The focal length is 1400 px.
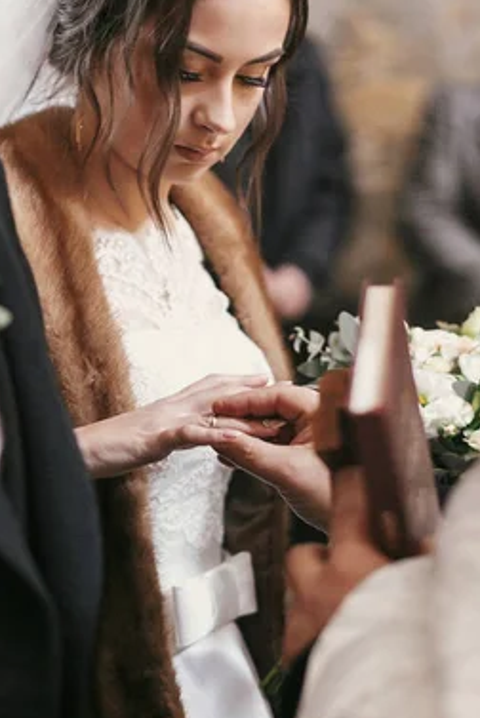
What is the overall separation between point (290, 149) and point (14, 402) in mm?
837

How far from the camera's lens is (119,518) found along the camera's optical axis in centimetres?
129

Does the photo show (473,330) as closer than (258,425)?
No

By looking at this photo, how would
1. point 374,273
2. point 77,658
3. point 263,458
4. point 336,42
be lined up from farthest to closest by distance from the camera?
1. point 336,42
2. point 374,273
3. point 263,458
4. point 77,658

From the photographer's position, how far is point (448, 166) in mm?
2788

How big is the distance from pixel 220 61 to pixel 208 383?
29cm

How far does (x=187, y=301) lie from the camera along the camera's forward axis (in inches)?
56.1

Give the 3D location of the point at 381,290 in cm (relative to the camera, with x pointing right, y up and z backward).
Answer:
(11, 5, -106)

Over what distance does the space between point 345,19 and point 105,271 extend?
1743mm

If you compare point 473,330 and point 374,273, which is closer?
point 473,330

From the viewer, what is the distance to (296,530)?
1558mm

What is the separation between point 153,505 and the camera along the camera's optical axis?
1.36 meters

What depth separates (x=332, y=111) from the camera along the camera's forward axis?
6.65 feet

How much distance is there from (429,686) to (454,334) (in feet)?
2.78

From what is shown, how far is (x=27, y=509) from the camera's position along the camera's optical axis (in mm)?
1008

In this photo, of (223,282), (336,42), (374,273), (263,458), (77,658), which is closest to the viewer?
(77,658)

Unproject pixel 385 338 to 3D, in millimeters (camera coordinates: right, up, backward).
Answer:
(102, 15, -990)

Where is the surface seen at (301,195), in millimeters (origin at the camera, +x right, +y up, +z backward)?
(81, 213, -1824)

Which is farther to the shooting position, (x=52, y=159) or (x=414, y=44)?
(x=414, y=44)

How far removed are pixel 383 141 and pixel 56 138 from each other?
4.89 feet

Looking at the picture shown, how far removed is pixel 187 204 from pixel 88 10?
25cm

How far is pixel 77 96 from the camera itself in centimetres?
131

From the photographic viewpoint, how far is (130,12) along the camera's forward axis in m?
1.26
